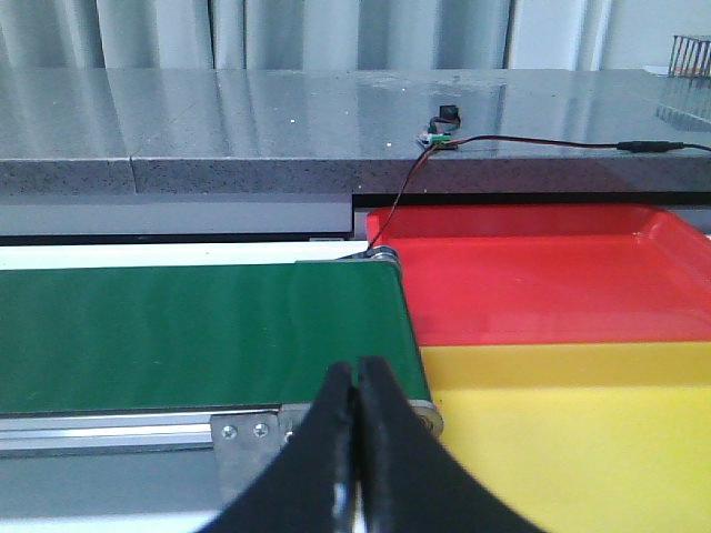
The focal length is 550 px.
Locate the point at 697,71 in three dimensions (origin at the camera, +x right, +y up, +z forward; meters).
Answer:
(0.654, 0.345, 1.045)

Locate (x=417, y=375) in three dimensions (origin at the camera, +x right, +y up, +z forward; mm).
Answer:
(34, -64, 289)

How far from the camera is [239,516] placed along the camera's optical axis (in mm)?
64

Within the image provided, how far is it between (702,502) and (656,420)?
0.209ft

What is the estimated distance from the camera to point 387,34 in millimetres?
1146

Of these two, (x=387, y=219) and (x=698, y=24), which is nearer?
(x=387, y=219)

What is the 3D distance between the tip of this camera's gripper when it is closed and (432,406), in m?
0.17

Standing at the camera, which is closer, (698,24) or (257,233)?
(257,233)

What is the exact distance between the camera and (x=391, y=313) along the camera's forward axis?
1.121 feet

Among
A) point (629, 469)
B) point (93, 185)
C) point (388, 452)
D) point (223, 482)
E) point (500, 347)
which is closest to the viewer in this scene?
point (388, 452)

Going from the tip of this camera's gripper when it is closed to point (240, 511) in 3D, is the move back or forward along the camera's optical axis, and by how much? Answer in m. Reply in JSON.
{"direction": "back", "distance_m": 0.051}

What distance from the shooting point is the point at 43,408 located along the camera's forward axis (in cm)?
27.1

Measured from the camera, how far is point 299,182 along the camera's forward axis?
0.56 meters

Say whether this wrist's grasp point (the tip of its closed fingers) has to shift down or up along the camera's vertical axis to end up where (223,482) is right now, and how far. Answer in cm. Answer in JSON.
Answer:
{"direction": "down", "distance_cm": 8.7}

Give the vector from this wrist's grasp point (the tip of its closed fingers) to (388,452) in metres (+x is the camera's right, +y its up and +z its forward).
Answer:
(0.002, 0.003, -0.038)

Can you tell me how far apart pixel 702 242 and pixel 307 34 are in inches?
34.02

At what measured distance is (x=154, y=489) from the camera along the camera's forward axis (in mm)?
290

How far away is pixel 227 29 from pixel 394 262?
85.1 cm

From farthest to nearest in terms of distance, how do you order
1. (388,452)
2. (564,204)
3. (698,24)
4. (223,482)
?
1. (698,24)
2. (564,204)
3. (223,482)
4. (388,452)

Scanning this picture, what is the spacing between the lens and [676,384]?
1.253ft

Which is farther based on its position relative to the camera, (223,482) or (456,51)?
(456,51)

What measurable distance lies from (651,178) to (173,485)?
529 millimetres

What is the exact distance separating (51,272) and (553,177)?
0.46 meters

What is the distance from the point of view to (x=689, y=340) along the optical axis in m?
0.38

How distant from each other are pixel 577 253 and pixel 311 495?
56.1 centimetres

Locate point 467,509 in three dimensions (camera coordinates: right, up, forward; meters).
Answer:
(0.013, -0.030, 0.064)

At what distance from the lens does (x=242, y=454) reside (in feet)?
0.91
